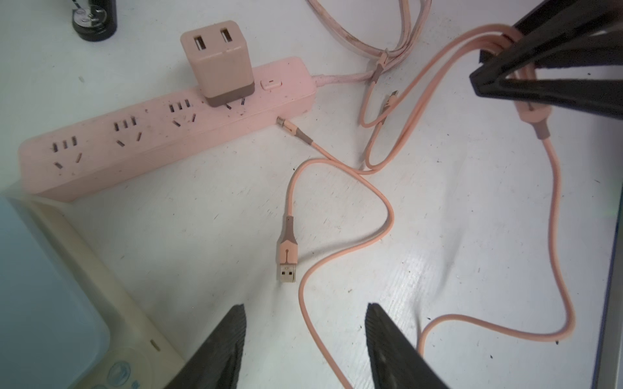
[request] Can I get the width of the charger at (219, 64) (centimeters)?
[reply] 4.0
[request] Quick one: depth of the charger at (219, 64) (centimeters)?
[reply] 15.2
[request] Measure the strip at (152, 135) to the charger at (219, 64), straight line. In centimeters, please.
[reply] 7.6
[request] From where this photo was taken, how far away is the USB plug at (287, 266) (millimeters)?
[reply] 178
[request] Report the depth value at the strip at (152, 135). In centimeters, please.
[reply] 17.1
